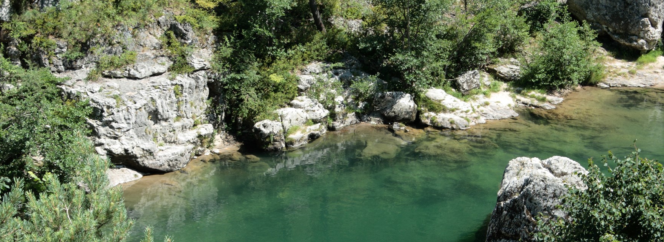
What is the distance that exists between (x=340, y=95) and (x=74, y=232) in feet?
60.1

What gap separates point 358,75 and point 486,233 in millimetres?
13138

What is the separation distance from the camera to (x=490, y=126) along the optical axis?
933 inches

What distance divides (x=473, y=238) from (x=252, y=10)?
54.1 feet

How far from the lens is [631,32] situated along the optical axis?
3021cm

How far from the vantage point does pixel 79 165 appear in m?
14.5

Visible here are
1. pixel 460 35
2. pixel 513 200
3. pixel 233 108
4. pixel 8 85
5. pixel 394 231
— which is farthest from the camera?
pixel 460 35

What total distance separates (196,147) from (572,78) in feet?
67.0

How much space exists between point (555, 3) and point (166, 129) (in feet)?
82.4

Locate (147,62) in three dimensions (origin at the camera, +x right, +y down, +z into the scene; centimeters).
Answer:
(-814, -259, 2141)

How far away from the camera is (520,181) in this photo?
12594mm

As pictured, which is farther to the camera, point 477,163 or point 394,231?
point 477,163

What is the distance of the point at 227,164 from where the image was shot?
20.6m

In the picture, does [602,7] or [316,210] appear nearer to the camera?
[316,210]

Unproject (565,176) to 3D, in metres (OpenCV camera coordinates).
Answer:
(6.12, 1.45, 12.62)

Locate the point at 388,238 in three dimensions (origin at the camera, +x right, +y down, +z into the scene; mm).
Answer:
(1716, 3557, 14691)

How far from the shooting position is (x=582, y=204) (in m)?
9.17

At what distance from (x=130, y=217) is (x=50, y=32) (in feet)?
31.8

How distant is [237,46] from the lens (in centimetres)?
2416

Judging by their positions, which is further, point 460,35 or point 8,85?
point 460,35

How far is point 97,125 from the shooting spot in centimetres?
1859

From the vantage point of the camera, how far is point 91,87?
19.2 m

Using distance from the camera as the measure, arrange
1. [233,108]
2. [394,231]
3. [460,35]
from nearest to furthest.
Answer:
[394,231] < [233,108] < [460,35]
